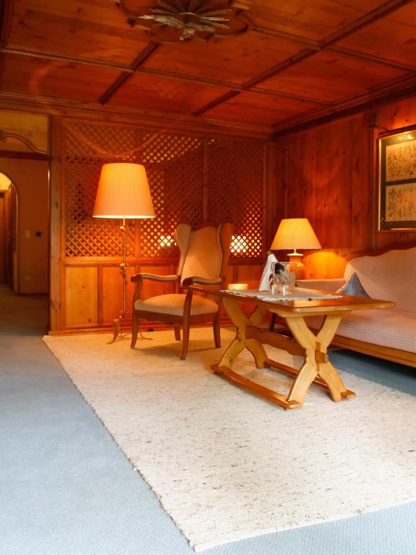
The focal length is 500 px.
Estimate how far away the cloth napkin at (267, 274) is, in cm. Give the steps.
Opposite edges: (273, 253), (262, 291)
Real span ≈ 25.7 cm
Apparent span = sqrt((273 - 262)^2 + (291 - 253)^2) = 40 px
Distance = focal length * real span / apparent span = 500 * 25.7 / 40 = 321.2 cm
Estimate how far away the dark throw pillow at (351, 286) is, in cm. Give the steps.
Opposite edges: (336, 291), (366, 291)
Real span ≈ 23.9 cm
Apparent span = 366 - 336 = 30 px
Distance = focal length * real span / apparent span = 500 * 23.9 / 30 = 398.3 cm
